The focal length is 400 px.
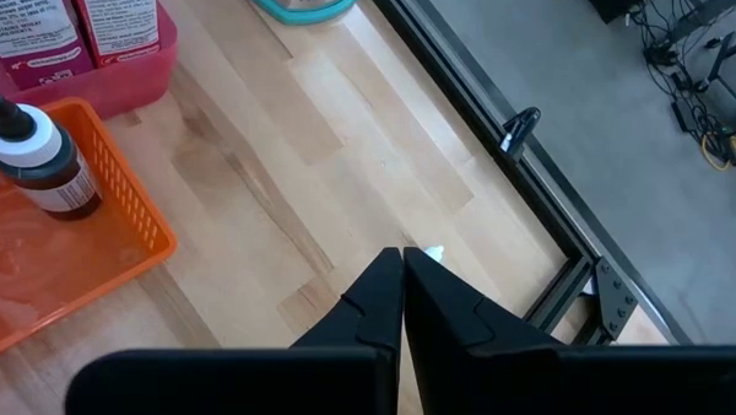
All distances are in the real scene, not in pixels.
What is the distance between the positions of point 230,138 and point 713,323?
7.668 feet

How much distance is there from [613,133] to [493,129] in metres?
1.950

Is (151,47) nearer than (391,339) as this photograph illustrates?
No

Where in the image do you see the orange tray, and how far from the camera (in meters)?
[130, 228], 0.274 meters

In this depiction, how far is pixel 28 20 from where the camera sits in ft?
0.636

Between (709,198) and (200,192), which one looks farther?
(709,198)

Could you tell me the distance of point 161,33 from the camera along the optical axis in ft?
0.848

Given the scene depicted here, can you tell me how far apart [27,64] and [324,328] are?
0.250 m

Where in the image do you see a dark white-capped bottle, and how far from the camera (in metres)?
(31, 155), 0.186 metres

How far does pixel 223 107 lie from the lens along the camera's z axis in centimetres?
33.1

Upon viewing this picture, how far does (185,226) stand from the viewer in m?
0.292

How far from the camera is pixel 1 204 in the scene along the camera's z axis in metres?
0.252

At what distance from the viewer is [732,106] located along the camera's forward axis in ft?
7.766

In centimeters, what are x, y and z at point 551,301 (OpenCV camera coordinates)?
(17.3, 8.9, 37.5)

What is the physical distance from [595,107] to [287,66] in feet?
6.830

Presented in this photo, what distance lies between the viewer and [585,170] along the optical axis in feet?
5.995

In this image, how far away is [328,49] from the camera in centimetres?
39.1

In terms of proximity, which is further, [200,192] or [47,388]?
[200,192]

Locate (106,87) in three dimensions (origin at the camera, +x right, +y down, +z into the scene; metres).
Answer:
(-0.171, -0.078, 0.258)

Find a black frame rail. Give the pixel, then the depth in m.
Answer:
(497, 143), 0.414 m
